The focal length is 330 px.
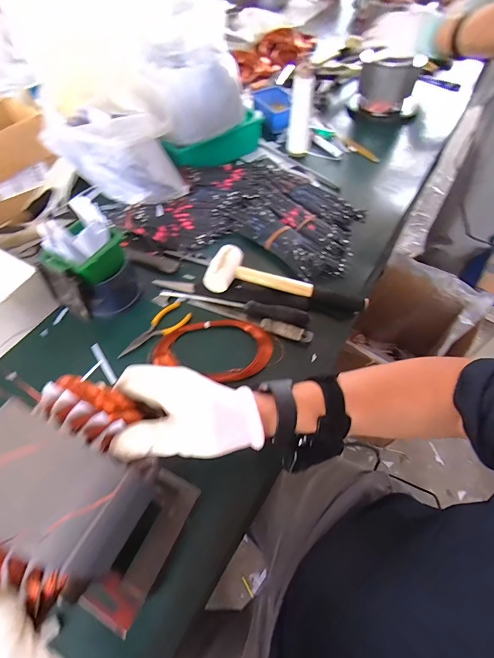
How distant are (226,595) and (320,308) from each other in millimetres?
866

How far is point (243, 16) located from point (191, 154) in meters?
1.162

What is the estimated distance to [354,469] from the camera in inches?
22.31

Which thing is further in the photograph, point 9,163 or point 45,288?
point 9,163

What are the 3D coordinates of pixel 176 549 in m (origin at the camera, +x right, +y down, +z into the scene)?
(-0.078, 0.244, 0.364)

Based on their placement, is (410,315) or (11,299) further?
(410,315)

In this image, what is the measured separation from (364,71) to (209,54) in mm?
519

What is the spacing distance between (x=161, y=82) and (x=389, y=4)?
117.8 cm

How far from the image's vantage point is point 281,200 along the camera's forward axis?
65.3cm

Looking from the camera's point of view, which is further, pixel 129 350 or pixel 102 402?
pixel 129 350

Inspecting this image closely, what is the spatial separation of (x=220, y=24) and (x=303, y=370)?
2.175ft

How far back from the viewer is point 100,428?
26.3 cm

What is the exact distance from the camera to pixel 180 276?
59.4cm

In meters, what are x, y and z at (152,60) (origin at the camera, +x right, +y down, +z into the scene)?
(-0.177, -0.505, 0.619)

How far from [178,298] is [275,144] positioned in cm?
53.5

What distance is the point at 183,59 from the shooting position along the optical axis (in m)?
0.608

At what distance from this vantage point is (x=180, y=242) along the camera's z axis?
625mm

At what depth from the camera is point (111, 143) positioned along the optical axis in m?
0.556

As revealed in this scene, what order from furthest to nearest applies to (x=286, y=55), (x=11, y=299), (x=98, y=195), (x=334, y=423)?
(x=286, y=55) > (x=98, y=195) > (x=11, y=299) > (x=334, y=423)

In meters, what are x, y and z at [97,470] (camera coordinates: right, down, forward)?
(-0.109, 0.103, 0.239)

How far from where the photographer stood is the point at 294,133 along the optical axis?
78.4cm

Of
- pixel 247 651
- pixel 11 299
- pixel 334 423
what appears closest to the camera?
pixel 334 423

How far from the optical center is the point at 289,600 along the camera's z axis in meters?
0.385
